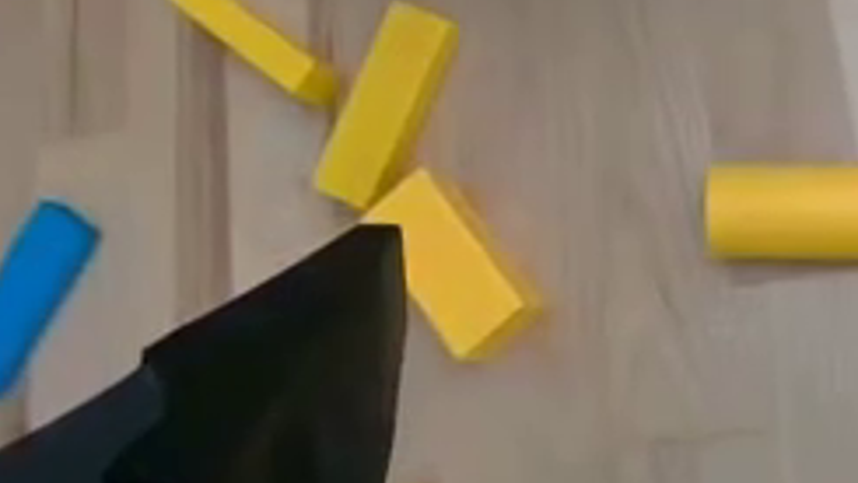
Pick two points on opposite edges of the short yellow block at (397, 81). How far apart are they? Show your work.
Real size ≈ 7.3 cm
Edge pixels: (345, 199), (427, 14)
Size in the image = √((427 - 345)² + (199 - 14)²) = 202 px
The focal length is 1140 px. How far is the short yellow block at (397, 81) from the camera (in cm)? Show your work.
Distance = focal length · real size / size in the image = 1140 · 7.3 / 202 = 41.2 cm
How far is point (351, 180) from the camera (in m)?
0.407
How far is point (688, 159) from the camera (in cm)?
38.9
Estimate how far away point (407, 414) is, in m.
0.394
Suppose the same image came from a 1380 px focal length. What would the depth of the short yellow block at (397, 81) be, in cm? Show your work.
Distance = focal length · real size / size in the image = 1380 · 7.3 / 202 = 49.9 cm
